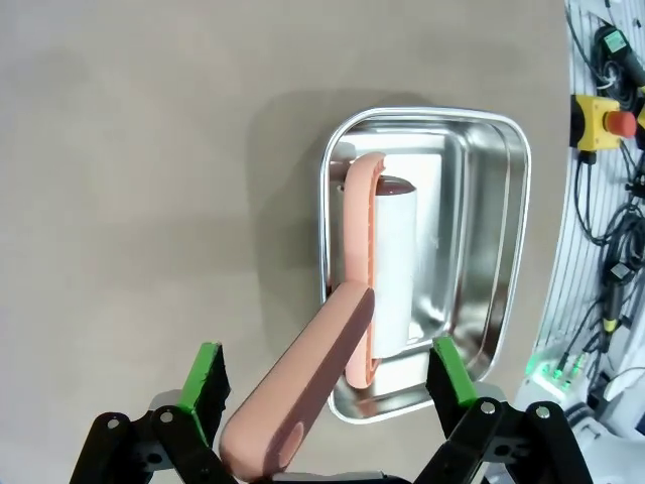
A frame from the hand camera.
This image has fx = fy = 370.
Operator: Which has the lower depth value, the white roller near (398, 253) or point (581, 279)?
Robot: white roller near (398, 253)
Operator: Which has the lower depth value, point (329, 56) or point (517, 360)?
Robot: point (329, 56)
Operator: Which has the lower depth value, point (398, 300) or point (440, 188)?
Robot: point (398, 300)
